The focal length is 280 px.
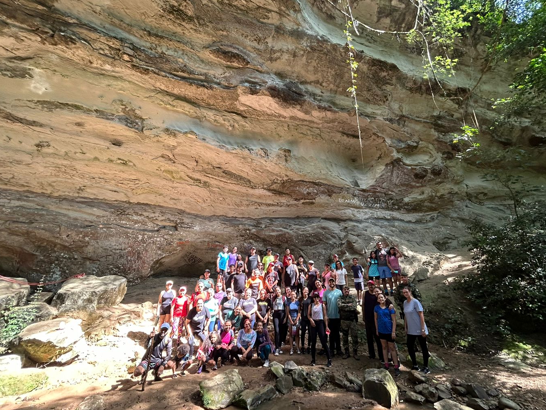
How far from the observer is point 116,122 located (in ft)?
25.7

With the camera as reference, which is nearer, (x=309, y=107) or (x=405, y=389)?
(x=405, y=389)

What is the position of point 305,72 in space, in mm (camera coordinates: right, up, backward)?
(1155, 4522, -9587)

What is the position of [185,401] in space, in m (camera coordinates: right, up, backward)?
(-1.30, -2.94, -4.30)

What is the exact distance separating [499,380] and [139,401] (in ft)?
19.6

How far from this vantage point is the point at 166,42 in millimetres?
7767

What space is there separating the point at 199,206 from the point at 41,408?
6.72 m

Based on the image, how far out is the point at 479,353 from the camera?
595 centimetres

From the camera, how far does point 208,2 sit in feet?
25.7

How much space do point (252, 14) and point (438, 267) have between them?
10475 mm

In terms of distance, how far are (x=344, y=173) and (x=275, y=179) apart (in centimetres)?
309

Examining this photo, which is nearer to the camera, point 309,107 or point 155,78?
point 155,78

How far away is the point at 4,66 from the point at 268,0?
22.4 feet

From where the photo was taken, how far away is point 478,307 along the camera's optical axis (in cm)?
739

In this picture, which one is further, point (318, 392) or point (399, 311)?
point (399, 311)

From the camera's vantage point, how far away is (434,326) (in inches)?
272

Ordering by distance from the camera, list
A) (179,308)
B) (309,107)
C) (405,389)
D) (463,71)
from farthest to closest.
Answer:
1. (463,71)
2. (309,107)
3. (179,308)
4. (405,389)

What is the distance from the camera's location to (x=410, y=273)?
9773 millimetres

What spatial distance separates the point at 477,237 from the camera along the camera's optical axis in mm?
8352

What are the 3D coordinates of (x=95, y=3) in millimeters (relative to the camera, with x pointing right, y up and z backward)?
(-4165, 4765, -6910)

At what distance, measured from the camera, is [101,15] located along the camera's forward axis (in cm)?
704

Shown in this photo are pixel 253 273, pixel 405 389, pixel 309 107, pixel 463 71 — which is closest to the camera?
pixel 405 389

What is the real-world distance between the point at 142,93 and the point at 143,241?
187 inches
